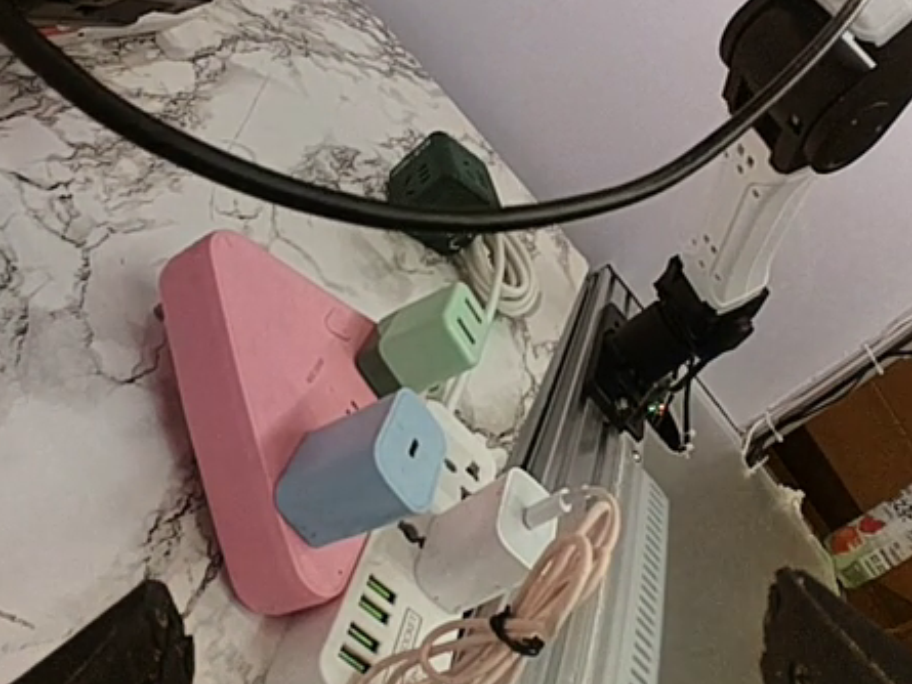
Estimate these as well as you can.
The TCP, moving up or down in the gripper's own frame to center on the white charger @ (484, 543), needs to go 9 cm down.
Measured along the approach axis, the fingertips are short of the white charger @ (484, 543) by 10 cm.
